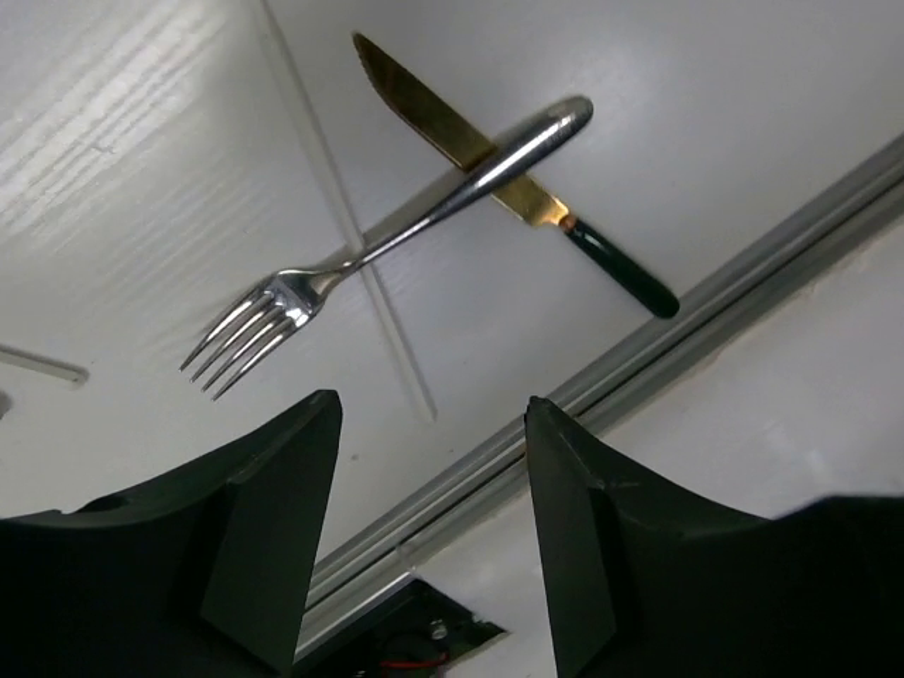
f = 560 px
The gripper tips — how far from the dark handle?
Approximately 5.9 in.
Relative to my fingertips, how far to the side is the silver fork?
Left: 2.5 in.
How far ahead of the fingertips, in the direction they point, is the silver fork?
Approximately 3.0 in.
